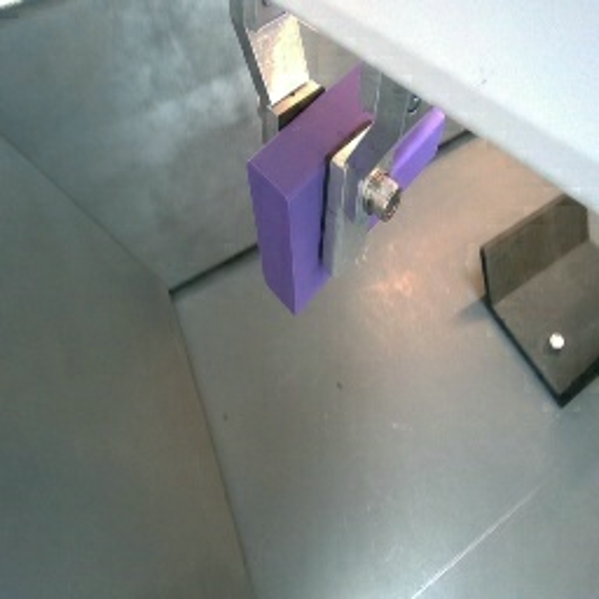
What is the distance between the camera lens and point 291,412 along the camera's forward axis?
290 millimetres

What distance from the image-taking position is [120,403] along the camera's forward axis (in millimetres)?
236

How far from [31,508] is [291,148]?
173mm

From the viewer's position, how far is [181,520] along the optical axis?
0.224 m

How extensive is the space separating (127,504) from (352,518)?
0.146 m

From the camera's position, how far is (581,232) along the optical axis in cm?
33.4

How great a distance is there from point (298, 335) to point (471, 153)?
0.259m

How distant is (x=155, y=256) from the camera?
33.3 centimetres

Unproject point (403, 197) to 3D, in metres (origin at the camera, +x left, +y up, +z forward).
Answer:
(-0.116, 0.082, 0.383)

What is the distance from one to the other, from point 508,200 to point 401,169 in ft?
0.914

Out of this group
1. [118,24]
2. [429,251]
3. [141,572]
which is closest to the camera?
[141,572]

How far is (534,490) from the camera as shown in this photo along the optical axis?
256 millimetres

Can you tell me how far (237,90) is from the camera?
33.5cm

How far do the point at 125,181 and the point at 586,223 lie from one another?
0.417 m

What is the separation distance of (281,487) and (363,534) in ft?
0.202

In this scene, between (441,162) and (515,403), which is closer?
(515,403)

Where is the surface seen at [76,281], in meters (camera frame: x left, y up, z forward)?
(0.156, 0.011, 0.262)

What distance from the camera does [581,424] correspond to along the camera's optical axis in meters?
0.274

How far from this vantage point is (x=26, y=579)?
0.516 ft

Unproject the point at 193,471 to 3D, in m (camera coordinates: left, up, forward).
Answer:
(0.068, -0.087, 0.250)

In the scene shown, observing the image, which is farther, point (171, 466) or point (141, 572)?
point (171, 466)

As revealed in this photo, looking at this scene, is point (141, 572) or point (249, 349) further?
point (249, 349)

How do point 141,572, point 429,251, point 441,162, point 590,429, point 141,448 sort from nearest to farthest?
point 141,572 → point 141,448 → point 590,429 → point 429,251 → point 441,162
